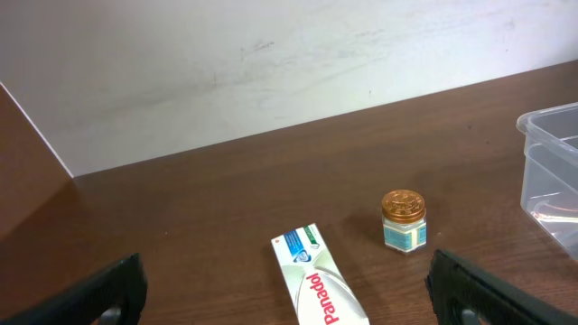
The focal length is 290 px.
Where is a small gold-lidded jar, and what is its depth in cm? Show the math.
Location: (402, 202)
Edges: (403, 190), (403, 251)
Size in pixels = 251 − 190 = 61 px
True size ≈ 6.0 cm
Depth = focal length × true size / size in pixels = 290 × 6.0 / 61 = 28.5 cm
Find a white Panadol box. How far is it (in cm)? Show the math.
Location: (326, 303)
Edges: (290, 294), (339, 273)
Size in pixels = √((339 − 290)² + (294 − 273)²) = 53 px
True size ≈ 4.6 cm
Depth = focal length × true size / size in pixels = 290 × 4.6 / 53 = 25.2 cm
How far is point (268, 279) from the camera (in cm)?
30.6
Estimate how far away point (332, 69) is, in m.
0.58
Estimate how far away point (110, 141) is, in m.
0.66
